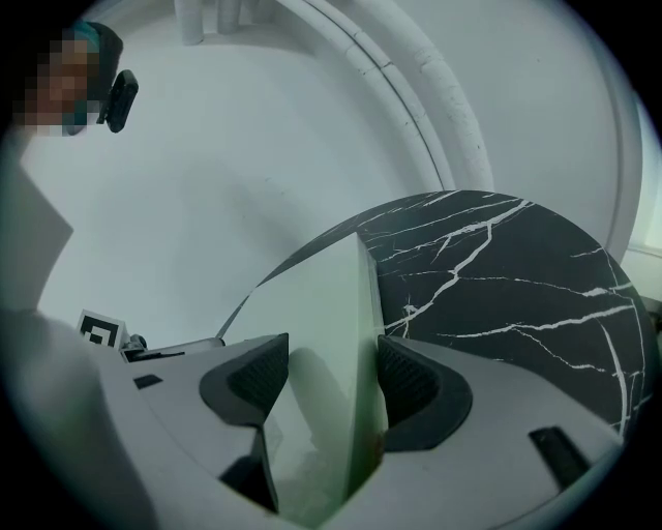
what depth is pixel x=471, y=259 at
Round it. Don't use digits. Thirteen centimetres.
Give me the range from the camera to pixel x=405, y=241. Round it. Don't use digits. Twenty-two centimetres.
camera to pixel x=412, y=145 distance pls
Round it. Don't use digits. Forty-three centimetres.
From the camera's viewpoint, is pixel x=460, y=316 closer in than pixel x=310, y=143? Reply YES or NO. YES.
